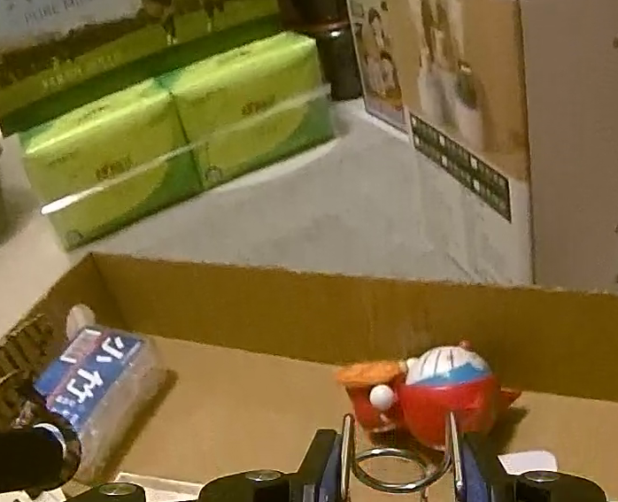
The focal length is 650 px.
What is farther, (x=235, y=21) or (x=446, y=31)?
(x=235, y=21)

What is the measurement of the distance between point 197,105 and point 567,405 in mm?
374

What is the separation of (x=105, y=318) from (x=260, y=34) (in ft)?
1.025

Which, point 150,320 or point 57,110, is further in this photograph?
point 57,110

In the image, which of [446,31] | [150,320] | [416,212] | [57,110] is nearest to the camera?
[446,31]

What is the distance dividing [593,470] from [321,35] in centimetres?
49.2

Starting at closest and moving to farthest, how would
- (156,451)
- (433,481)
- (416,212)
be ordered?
(433,481) < (156,451) < (416,212)

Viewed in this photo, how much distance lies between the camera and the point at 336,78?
644 mm

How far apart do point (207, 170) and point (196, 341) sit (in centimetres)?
20.7

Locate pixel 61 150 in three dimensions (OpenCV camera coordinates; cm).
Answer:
(-19.6, -7.9, 49.3)

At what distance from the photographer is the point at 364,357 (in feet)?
1.092

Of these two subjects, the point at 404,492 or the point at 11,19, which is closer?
the point at 404,492

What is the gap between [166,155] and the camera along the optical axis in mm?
530

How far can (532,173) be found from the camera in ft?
0.920

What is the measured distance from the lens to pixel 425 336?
30.6 centimetres

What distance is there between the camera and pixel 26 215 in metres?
0.626

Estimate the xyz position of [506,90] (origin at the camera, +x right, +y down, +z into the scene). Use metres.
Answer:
(0.083, -0.069, 0.268)

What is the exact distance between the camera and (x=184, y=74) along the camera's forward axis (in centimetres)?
54.3

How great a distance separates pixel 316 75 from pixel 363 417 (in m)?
0.354

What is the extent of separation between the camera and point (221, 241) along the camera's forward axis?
489 millimetres

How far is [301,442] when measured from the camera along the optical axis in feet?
1.014

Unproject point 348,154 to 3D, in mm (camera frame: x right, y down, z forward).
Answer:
(33, -82, 562)

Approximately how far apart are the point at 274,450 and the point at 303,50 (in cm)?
35.9
